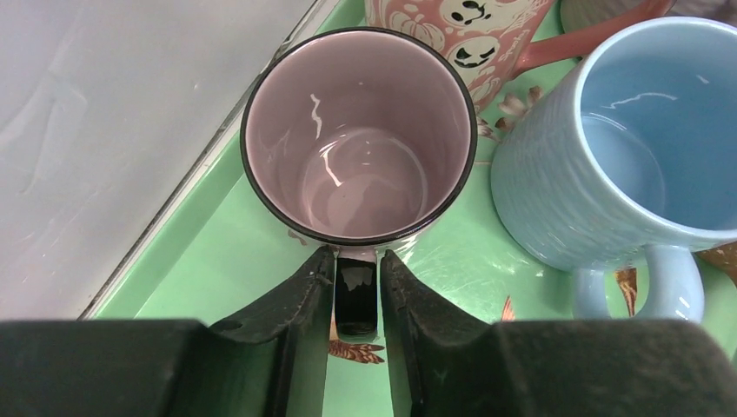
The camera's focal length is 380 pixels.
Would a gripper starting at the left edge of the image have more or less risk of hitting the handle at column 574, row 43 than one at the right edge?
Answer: less
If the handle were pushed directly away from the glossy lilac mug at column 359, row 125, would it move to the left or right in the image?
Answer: right
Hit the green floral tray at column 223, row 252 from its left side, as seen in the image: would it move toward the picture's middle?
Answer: yes
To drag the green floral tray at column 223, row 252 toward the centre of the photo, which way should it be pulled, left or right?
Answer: right
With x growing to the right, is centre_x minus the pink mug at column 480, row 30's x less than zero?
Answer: yes
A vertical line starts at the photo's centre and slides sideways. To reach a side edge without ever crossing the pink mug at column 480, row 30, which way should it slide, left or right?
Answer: left
